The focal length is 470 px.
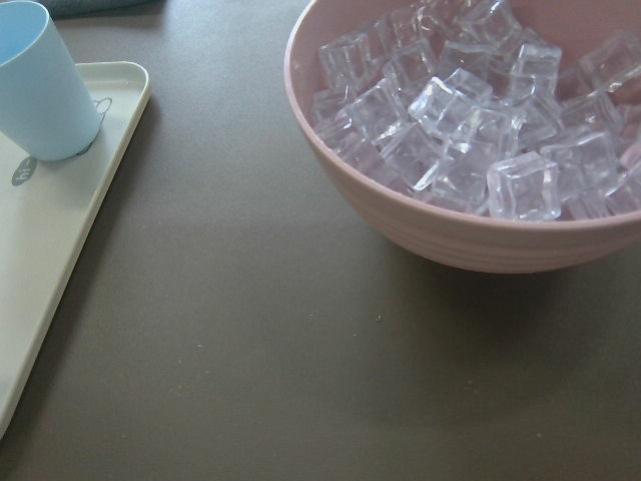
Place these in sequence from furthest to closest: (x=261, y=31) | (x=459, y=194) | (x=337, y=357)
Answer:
(x=261, y=31) → (x=337, y=357) → (x=459, y=194)

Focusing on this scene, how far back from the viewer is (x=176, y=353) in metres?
0.25

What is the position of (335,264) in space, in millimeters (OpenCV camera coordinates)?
(8, 12, 268)

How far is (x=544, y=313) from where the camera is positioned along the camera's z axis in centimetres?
23.7

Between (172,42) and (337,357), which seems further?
(172,42)

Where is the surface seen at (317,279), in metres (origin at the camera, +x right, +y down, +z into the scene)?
(-0.002, 0.020, 0.265)

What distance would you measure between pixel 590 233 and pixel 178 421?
0.20m

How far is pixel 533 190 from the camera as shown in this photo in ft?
0.60

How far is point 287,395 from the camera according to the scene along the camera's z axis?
0.759ft

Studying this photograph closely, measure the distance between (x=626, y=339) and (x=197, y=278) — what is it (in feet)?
0.75

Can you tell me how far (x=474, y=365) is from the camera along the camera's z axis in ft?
0.75

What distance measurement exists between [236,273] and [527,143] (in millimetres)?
169

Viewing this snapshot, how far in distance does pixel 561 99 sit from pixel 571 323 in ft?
0.41

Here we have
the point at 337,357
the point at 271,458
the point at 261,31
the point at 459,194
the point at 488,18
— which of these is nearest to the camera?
the point at 459,194

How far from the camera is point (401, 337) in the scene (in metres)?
0.24

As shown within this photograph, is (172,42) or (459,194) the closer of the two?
(459,194)

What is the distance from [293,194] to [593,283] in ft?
0.58

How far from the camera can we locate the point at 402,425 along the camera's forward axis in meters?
0.22

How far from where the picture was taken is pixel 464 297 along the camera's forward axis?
248 millimetres

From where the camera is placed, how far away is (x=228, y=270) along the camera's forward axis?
275 mm

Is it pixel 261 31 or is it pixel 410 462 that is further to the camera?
pixel 261 31

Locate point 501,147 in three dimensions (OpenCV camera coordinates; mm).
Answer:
(80, -43, 208)

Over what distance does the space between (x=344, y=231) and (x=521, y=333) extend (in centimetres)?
11.1
